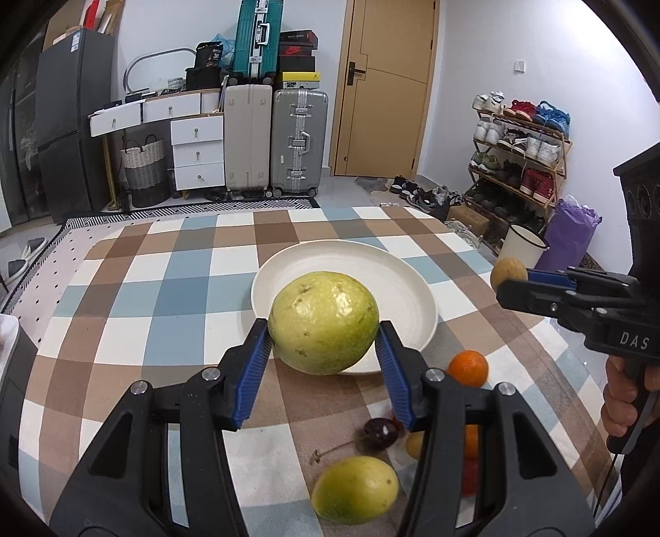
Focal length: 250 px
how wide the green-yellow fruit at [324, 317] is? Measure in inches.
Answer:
About 1.9 inches
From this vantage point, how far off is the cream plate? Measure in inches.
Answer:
About 13.4 inches
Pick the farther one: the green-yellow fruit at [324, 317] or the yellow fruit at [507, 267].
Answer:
The yellow fruit
